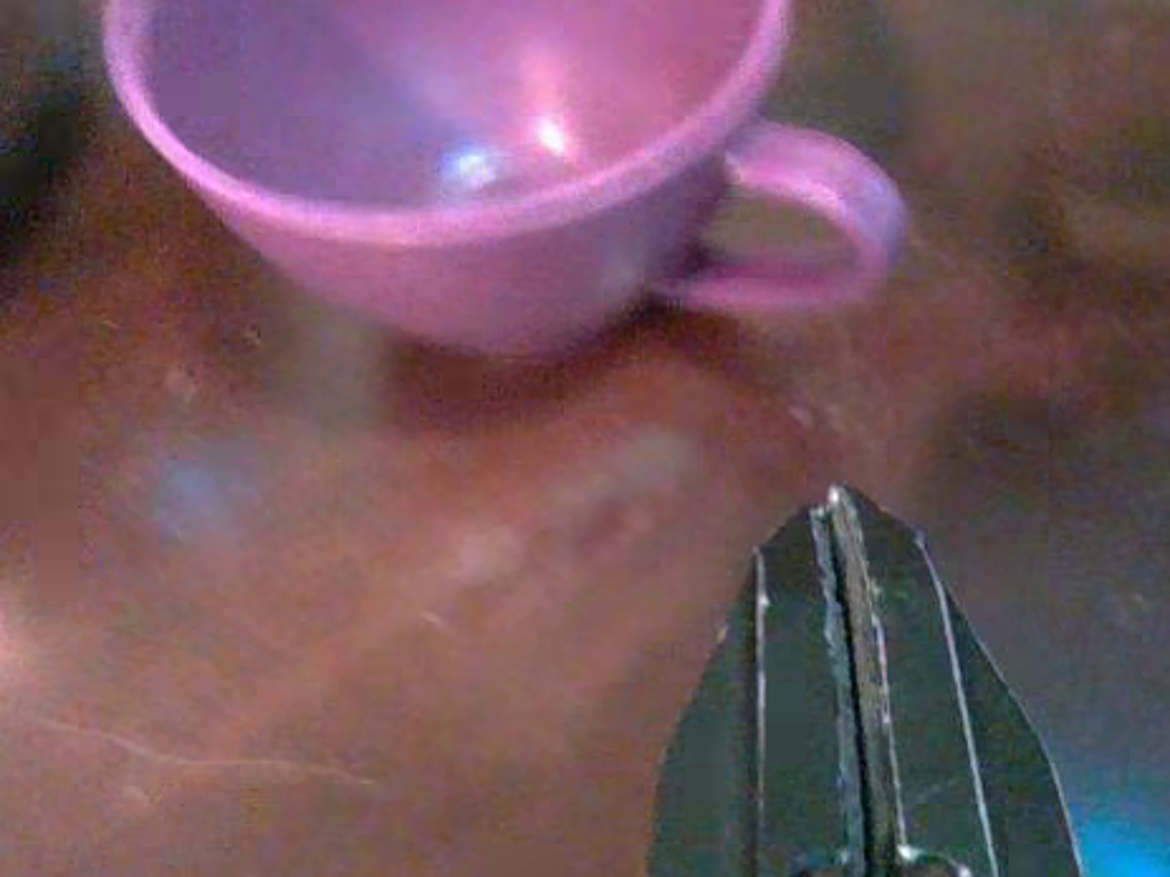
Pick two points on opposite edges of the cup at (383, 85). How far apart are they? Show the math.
Real size ~ 9.6 cm
Edges: (132, 125), (789, 22)
Apparent size = sqrt((789 - 132)**2 + (125 - 22)**2) = 665 px
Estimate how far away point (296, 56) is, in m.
0.186
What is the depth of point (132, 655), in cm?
16.8
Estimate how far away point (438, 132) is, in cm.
20.7
